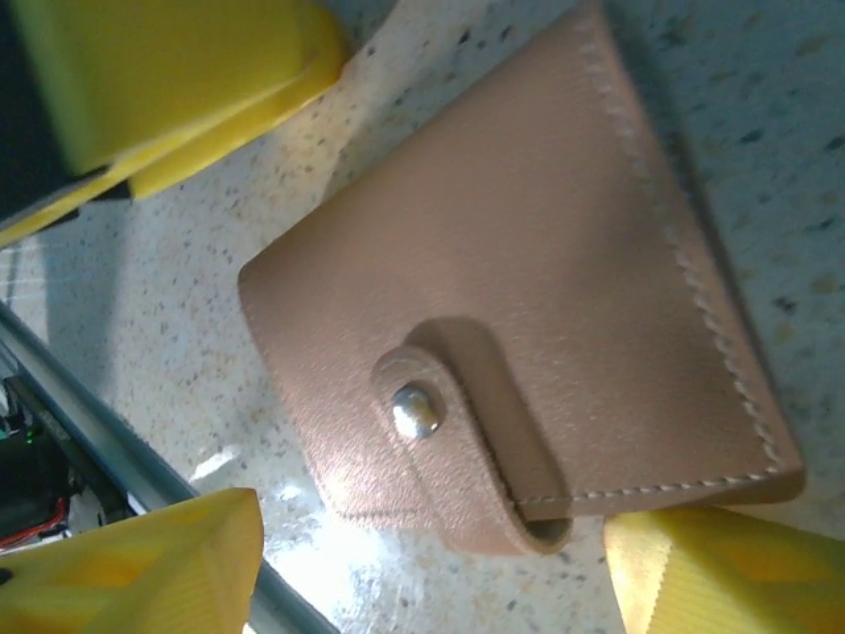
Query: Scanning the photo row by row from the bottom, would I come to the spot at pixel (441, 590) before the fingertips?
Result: yes
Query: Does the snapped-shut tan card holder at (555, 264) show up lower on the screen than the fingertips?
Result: no
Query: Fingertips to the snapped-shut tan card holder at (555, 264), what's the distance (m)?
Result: 0.049
